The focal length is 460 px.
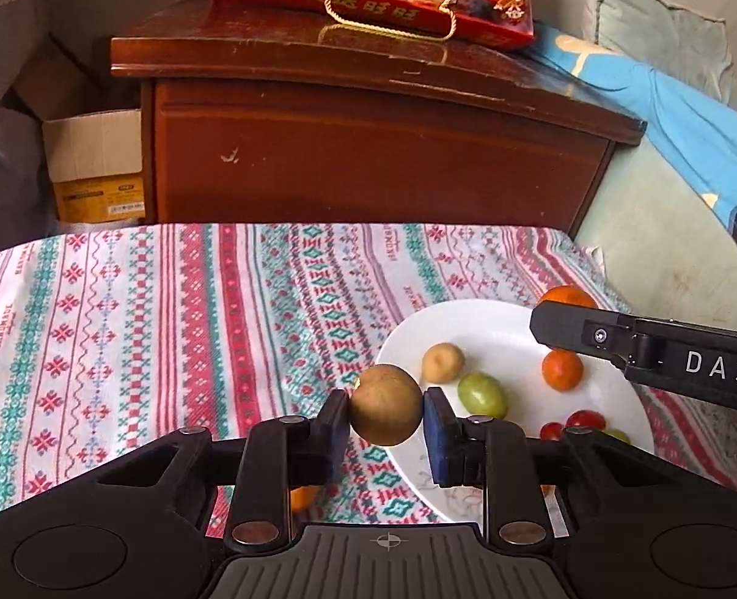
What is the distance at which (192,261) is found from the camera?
0.332m

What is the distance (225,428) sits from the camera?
24.2 cm

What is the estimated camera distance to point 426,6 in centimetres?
44.9

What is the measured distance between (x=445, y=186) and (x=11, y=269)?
0.382 m

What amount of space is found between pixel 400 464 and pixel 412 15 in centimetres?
48.8

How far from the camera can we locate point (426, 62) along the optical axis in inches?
12.16

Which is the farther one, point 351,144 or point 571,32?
point 571,32

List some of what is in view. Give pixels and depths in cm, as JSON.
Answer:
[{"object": "round tan fruit", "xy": [387, 404], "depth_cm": 14.3}, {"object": "green grape", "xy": [483, 394], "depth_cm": 26.3}, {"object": "patterned cloth", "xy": [176, 327], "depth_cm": 28.9}, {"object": "small tan fruit", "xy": [442, 362], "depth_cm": 28.0}, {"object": "white plate", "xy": [487, 330], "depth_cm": 33.8}, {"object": "brown wooden cabinet", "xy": [377, 143], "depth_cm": 36.0}]

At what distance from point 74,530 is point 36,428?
8.39 inches

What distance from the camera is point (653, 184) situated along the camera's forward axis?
0.390 m

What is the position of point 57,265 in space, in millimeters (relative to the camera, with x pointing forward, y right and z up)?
(294, -242, 25)

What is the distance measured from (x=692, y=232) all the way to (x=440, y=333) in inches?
10.56

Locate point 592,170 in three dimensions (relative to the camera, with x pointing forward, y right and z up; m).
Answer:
(0.436, 0.240, 0.138)

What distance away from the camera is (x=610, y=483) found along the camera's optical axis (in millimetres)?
69

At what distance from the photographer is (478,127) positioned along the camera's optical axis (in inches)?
14.46

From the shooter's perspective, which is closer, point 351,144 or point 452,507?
point 452,507

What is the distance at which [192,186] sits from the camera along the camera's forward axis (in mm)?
346
